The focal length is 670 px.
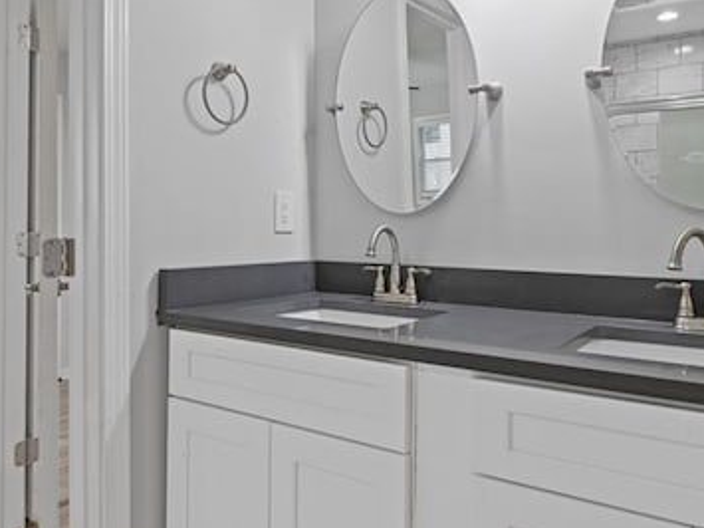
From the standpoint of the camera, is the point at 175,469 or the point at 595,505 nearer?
the point at 595,505

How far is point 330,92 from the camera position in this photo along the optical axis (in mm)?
2123

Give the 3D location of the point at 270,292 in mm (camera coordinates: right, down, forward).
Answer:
(-231, 81, 1956)

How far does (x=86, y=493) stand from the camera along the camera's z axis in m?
1.59

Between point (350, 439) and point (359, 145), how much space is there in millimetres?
1019

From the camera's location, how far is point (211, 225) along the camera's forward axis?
1.79 meters

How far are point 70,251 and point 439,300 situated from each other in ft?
3.13

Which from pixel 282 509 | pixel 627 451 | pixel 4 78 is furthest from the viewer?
pixel 4 78

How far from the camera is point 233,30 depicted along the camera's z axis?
1.85 m

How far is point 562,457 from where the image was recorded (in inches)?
41.4

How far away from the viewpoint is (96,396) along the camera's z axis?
1.58 metres

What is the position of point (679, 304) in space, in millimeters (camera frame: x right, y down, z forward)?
(751, 93, 1477)

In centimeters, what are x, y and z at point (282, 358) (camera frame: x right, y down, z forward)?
(-14, 20, 142)

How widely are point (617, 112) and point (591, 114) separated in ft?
0.22

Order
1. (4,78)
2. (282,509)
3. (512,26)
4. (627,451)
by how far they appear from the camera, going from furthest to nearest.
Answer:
1. (4,78)
2. (512,26)
3. (282,509)
4. (627,451)

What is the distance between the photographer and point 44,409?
1.52 m

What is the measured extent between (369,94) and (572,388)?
49.8 inches

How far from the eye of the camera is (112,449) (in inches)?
62.6

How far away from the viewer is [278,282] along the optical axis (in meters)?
1.99

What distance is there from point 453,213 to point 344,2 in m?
0.78

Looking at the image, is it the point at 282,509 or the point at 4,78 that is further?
the point at 4,78

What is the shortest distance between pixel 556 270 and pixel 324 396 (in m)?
0.72
